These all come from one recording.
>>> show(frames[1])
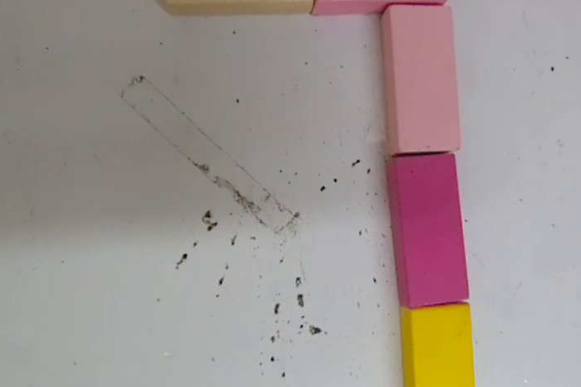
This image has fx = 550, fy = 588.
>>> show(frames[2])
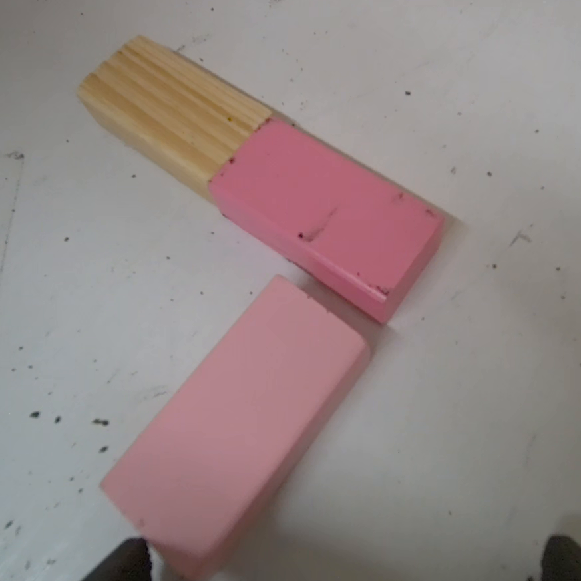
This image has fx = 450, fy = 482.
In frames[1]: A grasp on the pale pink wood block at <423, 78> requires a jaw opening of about 33 millimeters.
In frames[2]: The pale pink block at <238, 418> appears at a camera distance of 105 millimeters.
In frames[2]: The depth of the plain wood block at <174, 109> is 140 millimeters.
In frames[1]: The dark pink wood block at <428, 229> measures 31 millimeters across.
